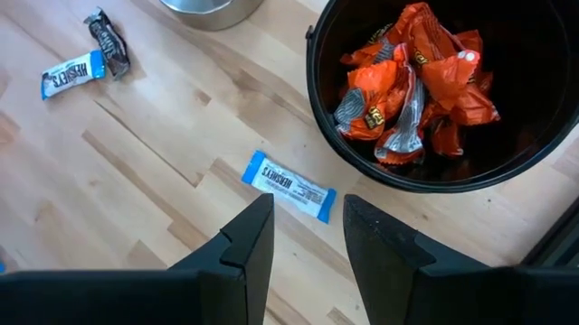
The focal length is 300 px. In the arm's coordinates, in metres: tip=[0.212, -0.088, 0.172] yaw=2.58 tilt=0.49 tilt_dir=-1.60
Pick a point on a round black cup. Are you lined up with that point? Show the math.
Round black cup: pixel (527, 30)
Spot straight below the gripper: (347, 190)
Gap right in the picture ≈ 0.117 m
Gap up in the picture ≈ 0.105 m
Picture right, in the arm's axes = (cos(yaw), sin(yaw)) = (cos(2.58), sin(2.58)) = (-0.846, 0.533)
Picture up, in the arm's axes = (-sin(yaw), cos(yaw)) = (-0.533, -0.846)
Move = gap right × picture right + gap up × picture up = 0.117 × (-0.846, 0.533) + 0.105 × (-0.533, -0.846) = (-0.155, -0.026) m
New position = tip + move = (0.212, -0.088) + (-0.155, -0.026) = (0.057, -0.114) m
Distance to move = √((-0.155)² + (-0.026)²) = 0.157 m
Lined up (within 0.02 m)? 0.157 ≥ 0.02, so no
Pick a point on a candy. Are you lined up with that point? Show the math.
Candy: pixel (79, 70)
Spot straight below the gripper: (347, 190)
Gap right in the picture ≈ -0.293 m
Gap up in the picture ≈ 0.130 m
Picture right, in the arm's axes = (cos(yaw), sin(yaw)) = (cos(2.58), sin(2.58)) = (-0.846, 0.533)
Picture up, in the arm's axes = (-sin(yaw), cos(yaw)) = (-0.533, -0.846)
Move = gap right × picture right + gap up × picture up = -0.293 × (-0.846, 0.533) + 0.130 × (-0.533, -0.846) = (0.179, -0.266) m
New position = tip + move = (0.212, -0.088) + (0.179, -0.266) = (0.391, -0.354) m
Distance to move = √(0.179² + (-0.266)²) = 0.321 m
Lined up (within 0.02 m)? 0.321 ≥ 0.02, so no
